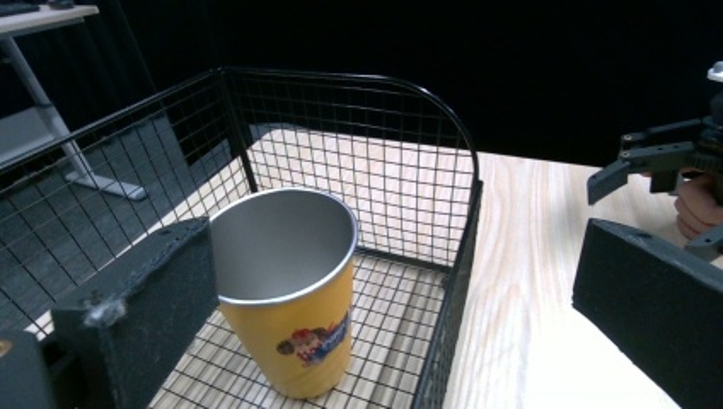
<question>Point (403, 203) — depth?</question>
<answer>40.4 cm</answer>
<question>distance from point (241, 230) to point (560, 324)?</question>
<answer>23.5 cm</answer>
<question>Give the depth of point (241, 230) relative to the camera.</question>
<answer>21.9 cm</answer>
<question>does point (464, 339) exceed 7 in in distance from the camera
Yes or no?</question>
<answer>Yes</answer>
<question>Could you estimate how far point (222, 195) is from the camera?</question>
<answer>44.1 cm</answer>
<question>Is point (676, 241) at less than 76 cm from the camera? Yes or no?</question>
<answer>Yes</answer>
